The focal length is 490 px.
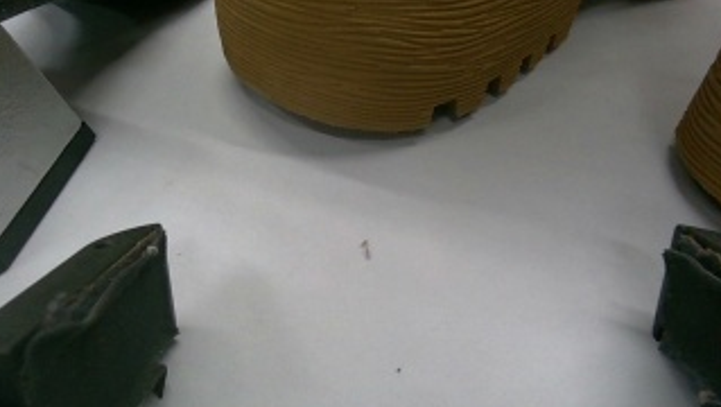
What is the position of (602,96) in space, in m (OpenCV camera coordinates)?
(0.073, -0.033, 0.148)

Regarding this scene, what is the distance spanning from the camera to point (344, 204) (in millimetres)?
119

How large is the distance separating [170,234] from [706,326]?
105mm

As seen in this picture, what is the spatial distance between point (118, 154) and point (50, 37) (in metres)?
0.076

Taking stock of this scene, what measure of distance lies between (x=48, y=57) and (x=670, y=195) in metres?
0.191

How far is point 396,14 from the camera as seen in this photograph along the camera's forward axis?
0.350 ft

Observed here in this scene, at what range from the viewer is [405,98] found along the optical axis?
0.120 m

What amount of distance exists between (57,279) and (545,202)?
0.101 m

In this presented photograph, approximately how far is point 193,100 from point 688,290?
0.132 metres

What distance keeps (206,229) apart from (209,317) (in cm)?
2.4

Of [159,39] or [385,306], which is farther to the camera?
[159,39]

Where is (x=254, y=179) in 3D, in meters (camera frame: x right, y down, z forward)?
(-0.027, -0.006, 0.125)

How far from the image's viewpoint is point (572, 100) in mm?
146

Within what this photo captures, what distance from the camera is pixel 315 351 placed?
0.305 feet

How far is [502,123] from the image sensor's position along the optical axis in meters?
0.139

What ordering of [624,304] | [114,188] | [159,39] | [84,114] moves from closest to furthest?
[624,304]
[114,188]
[84,114]
[159,39]

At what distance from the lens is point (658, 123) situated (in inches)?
5.46

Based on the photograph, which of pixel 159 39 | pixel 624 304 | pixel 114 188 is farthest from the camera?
pixel 159 39

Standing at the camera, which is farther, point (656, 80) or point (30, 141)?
point (656, 80)

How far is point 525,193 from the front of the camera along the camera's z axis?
0.121 meters

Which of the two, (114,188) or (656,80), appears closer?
(114,188)

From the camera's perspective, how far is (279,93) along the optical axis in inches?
5.01

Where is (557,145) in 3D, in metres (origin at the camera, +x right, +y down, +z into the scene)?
(0.053, -0.016, 0.132)
